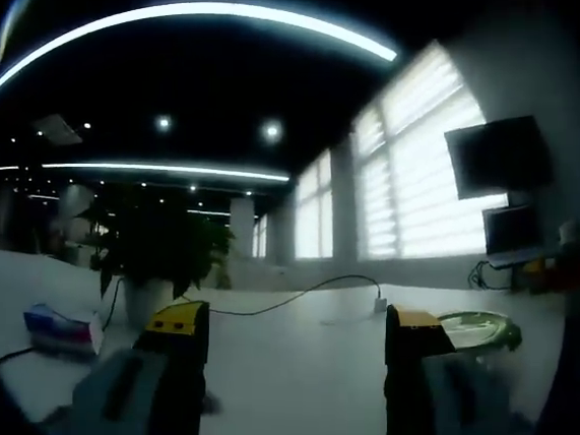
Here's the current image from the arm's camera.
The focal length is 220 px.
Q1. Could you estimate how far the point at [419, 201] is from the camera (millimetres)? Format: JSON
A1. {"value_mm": 1588}

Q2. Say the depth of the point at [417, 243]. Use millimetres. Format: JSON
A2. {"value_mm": 1564}

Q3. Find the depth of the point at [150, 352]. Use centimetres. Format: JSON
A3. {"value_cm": 5.9}

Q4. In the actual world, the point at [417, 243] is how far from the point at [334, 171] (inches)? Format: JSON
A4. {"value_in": 69.9}

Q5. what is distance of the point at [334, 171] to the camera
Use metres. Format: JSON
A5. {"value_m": 3.041}

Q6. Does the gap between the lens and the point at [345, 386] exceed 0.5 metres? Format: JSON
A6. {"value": false}

